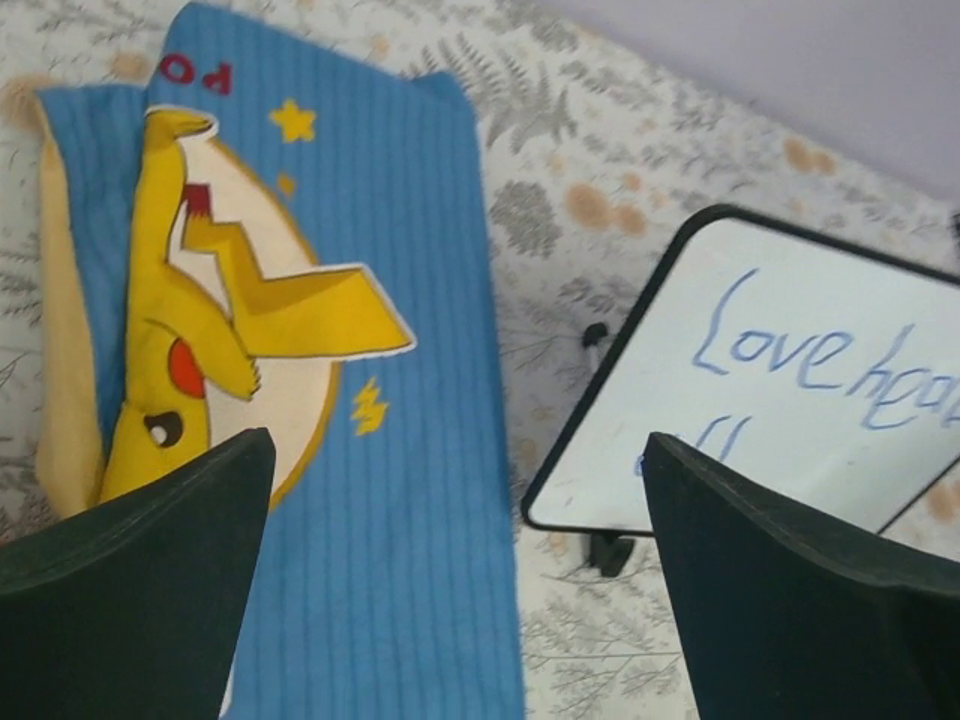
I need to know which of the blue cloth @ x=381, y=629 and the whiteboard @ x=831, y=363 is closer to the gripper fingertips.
blue cloth

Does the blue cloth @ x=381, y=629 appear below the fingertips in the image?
yes

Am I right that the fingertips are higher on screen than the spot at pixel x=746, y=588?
yes

